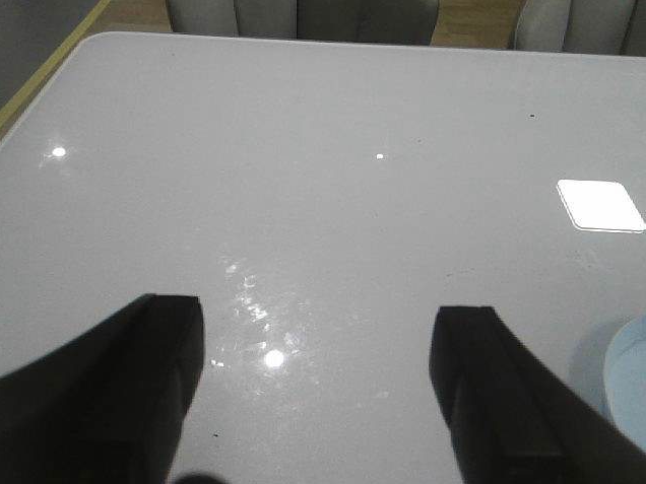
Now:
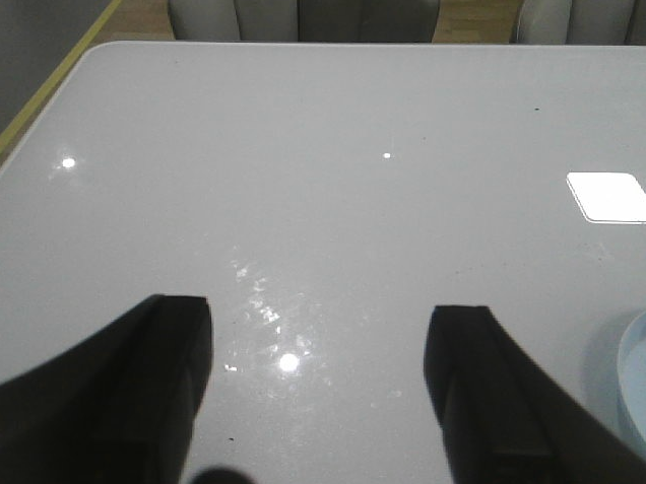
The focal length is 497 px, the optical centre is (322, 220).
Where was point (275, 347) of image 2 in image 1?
[263, 344]
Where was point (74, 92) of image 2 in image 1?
[68, 81]
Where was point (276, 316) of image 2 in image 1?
[265, 313]
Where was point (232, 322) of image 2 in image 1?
[220, 317]
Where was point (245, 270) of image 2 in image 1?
[234, 266]
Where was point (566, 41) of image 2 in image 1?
[562, 48]
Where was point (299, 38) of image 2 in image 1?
[297, 35]
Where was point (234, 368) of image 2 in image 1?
[221, 364]
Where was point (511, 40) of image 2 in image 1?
[508, 45]
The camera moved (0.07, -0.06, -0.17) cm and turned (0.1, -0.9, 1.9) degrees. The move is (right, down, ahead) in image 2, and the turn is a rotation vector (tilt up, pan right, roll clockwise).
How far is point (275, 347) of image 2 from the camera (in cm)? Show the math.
In image 1: (263, 344)
Lens distortion: small
Corrected for the turn = (263, 344) rotated by (-0.1, 0.9, -1.9) degrees = (275, 346)
Disparity in y = 346 - 347 = -1 px, too small to triangulate
Estimated depth ≈ 39.4 cm
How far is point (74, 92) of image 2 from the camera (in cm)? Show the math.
In image 1: (68, 81)
Lens distortion: small
Corrected for the turn = (68, 81) rotated by (-0.1, 0.9, -1.9) degrees = (73, 91)
Disparity in x = 73 - 74 = -1 px, too small to triangulate
Estimated depth ≈ 67.0 cm
